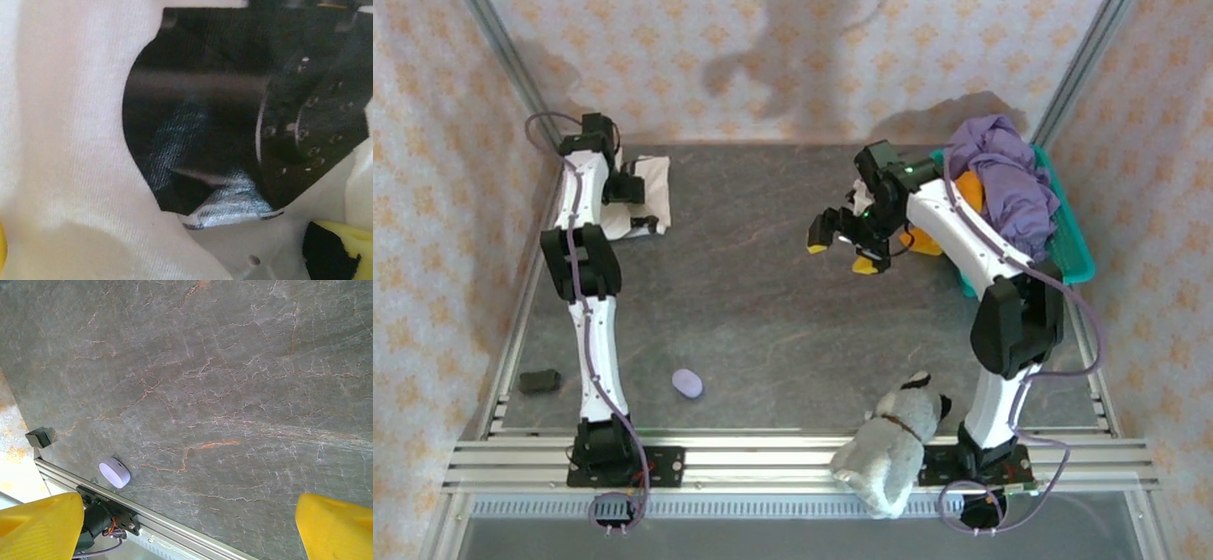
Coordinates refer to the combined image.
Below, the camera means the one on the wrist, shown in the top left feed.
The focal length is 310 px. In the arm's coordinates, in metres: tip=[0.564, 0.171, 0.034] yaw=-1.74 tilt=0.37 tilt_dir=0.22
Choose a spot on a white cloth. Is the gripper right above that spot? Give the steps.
White cloth: at (16, 89)
Going straight down, the gripper lands at: (151, 236)
Error right in the picture ≈ -0.037 m
Error up in the picture ≈ 0.044 m
Picture right, in the arm's axes = (cos(yaw), sin(yaw)) = (cos(-1.74), sin(-1.74)) = (-0.168, -0.986)
Picture up, in the arm's axes = (-sin(yaw), cos(yaw)) = (0.986, -0.168)
Move = error right × picture right + error up × picture up = -0.037 × (-0.168, -0.986) + 0.044 × (0.986, -0.168) = (0.050, 0.029) m
New position = tip + move = (0.564, 0.171) + (0.050, 0.029) = (0.614, 0.200) m
Distance to move = √(0.050² + 0.029²) = 0.058 m
Lined up (within 0.02 m)? 0.058 ≥ 0.02, so no
